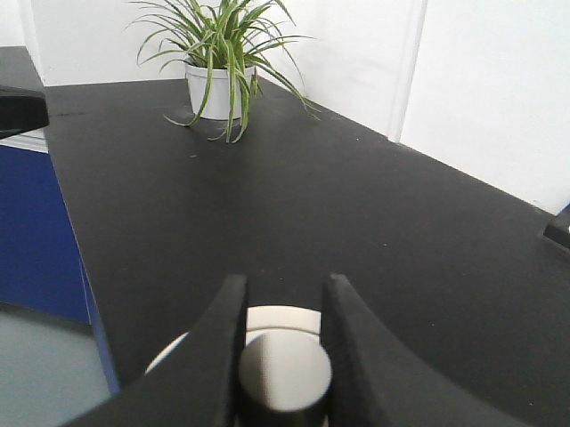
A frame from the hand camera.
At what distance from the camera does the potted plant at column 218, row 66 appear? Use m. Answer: 1.048 m
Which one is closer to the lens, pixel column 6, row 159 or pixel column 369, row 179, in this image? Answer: pixel column 369, row 179
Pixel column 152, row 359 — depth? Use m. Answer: 0.434 m
